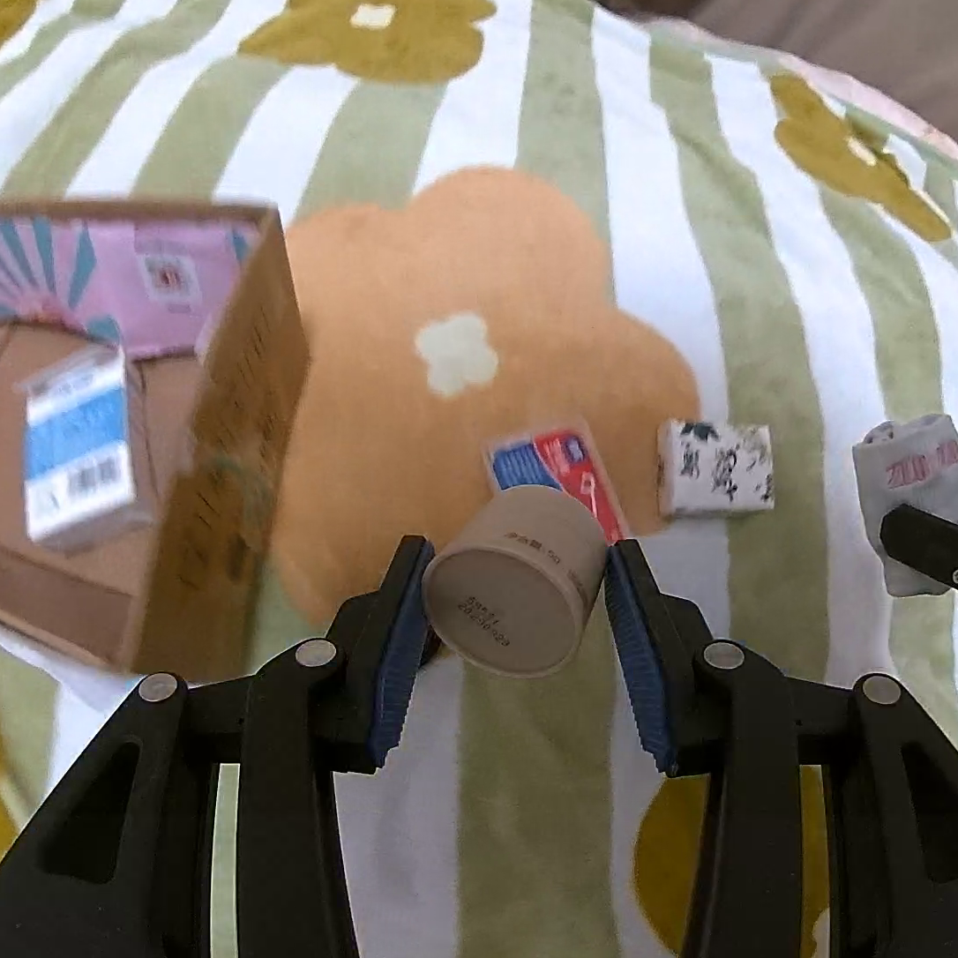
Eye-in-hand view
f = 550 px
Which direction should the blue-and-white packet seen at [80, 455] be pushed, toward the camera or away from the camera, so it ends up the same distance from the lens as the beige cardboard tube? toward the camera
If the blue-and-white packet seen at [80, 455] were pushed toward the left edge of the photo, would it get horizontally farther from the beige cardboard tube? yes
If something is placed just left of the beige cardboard tube in the picture, is it on the side of the beige cardboard tube that faces the blue-and-white packet seen at [80, 455]? yes
Of the white tissue pack and the beige cardboard tube, is the white tissue pack the one that isn't nearer the camera? yes
